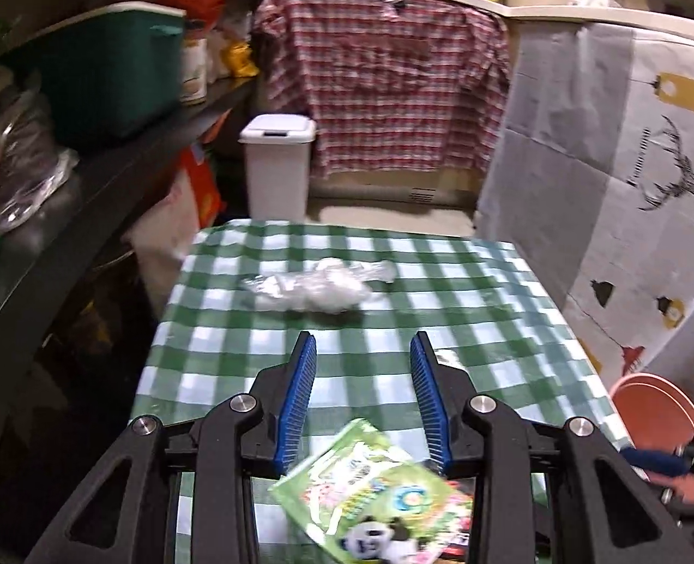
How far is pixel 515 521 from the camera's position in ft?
0.134

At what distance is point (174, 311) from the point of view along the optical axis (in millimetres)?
325

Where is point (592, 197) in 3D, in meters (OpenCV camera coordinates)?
(0.534, -0.176, 0.571)

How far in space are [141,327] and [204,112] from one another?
0.368 metres

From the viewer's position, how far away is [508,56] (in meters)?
0.816

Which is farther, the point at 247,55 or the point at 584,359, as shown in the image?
the point at 247,55

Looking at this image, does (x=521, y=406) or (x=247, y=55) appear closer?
(x=521, y=406)

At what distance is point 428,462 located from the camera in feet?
0.764

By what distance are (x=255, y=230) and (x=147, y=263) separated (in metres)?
0.172

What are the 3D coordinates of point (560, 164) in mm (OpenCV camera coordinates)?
(526, -283, 670)

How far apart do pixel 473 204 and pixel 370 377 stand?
3.838 ft

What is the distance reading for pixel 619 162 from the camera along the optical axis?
0.476 m

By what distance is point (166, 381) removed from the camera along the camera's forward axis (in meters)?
0.262

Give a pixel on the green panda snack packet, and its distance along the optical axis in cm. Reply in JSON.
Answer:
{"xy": [381, 507], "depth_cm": 19.4}

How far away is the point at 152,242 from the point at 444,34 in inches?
39.36

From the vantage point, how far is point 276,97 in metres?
0.909

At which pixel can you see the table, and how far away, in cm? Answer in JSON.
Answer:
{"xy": [474, 283], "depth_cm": 41.8}

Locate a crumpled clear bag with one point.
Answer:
(318, 286)

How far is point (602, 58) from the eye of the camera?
1.469 feet

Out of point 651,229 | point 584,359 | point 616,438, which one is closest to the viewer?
point 616,438
